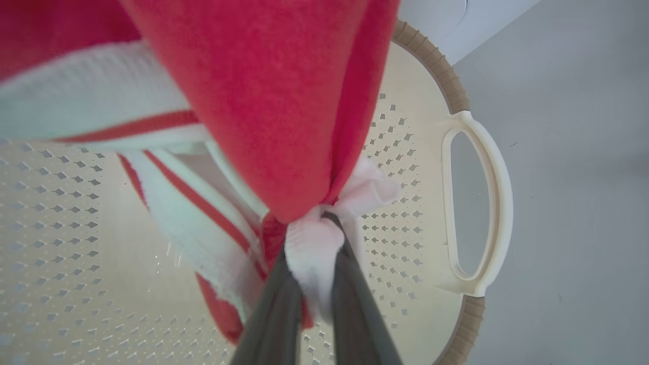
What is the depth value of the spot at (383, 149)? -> Looking through the camera, the spot at (383, 149) is about 17.4 centimeters away.
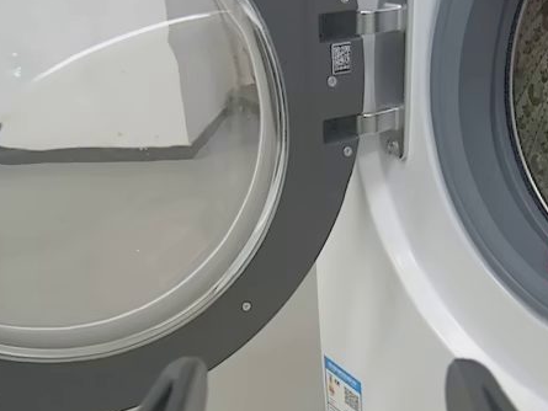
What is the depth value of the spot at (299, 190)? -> Looking through the camera, the spot at (299, 190) is about 47.7 centimeters away.
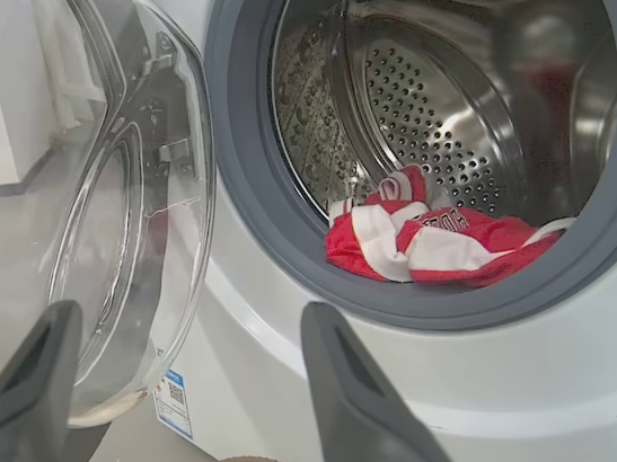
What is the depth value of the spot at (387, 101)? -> Looking through the camera, the spot at (387, 101) is about 80.4 centimeters away.
